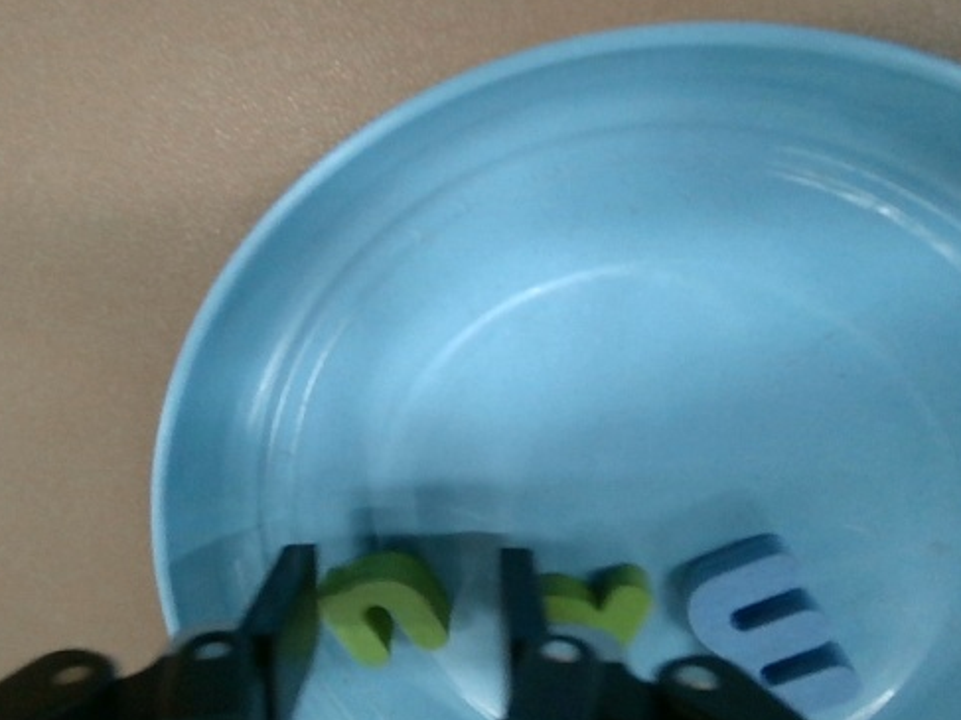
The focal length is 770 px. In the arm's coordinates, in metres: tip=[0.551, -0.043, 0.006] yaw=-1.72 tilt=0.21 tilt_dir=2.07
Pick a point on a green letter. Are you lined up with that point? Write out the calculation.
Green letter: pixel (381, 590)
Where the gripper would land: (404, 617)
Offset right in the picture ≈ -0.003 m
Offset up in the picture ≈ 0.010 m
Picture right, in the arm's axes = (cos(yaw), sin(yaw)) = (cos(-1.72), sin(-1.72)) = (-0.149, -0.989)
Picture up, in the arm's axes = (-sin(yaw), cos(yaw)) = (0.989, -0.149)
Move = offset right × picture right + offset up × picture up = -0.003 × (-0.149, -0.989) + 0.010 × (0.989, -0.149) = (0.010, 0.001) m
Goal = tip + move = (0.551, -0.043) + (0.010, 0.001) = (0.561, -0.042) m
Length of the move = √(0.010² + 0.001²) = 0.010 m
Lined up (within 0.02 m)? 0.010 < 0.02, so yes
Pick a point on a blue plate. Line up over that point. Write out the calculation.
Blue plate: pixel (650, 298)
Where the gripper would land: (404, 617)
Offset right in the picture ≈ 0.049 m
Offset up in the picture ≈ 0.069 m
Picture right, in the arm's axes = (cos(yaw), sin(yaw)) = (cos(-1.72), sin(-1.72)) = (-0.149, -0.989)
Picture up, in the arm's axes = (-sin(yaw), cos(yaw)) = (0.989, -0.149)
Move = offset right × picture right + offset up × picture up = 0.049 × (-0.149, -0.989) + 0.069 × (0.989, -0.149) = (0.061, -0.059) m
Goal = tip + move = (0.551, -0.043) + (0.061, -0.059) = (0.612, -0.102) m
Length of the move = √(0.061² + (-0.059)²) = 0.085 m
Lined up to begin with (within 0.02 m)? 0.085 ≥ 0.02, so no
